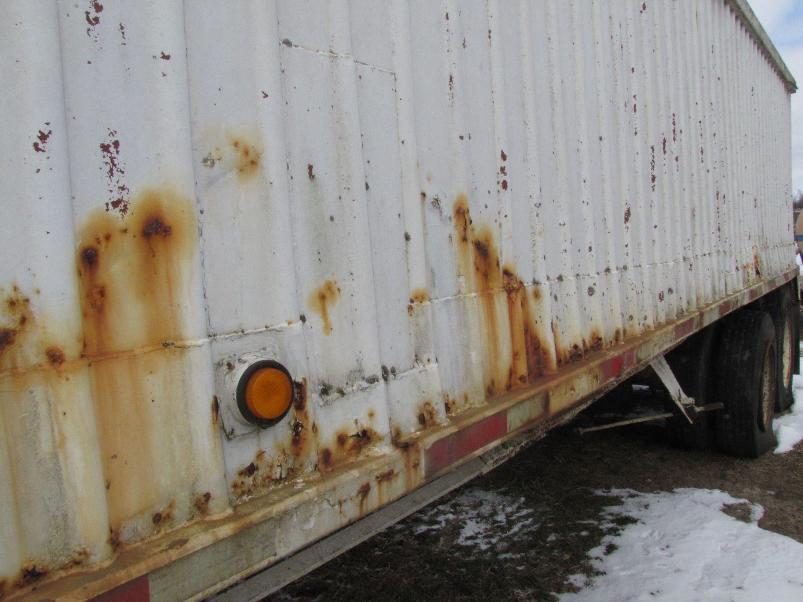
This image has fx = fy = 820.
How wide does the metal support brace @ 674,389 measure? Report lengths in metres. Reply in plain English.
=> Side to side, the width of the metal support brace @ 674,389 is about 0.06 m.
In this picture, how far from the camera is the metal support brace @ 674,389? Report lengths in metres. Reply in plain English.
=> The scene depth at the metal support brace @ 674,389 is 4.15 m.
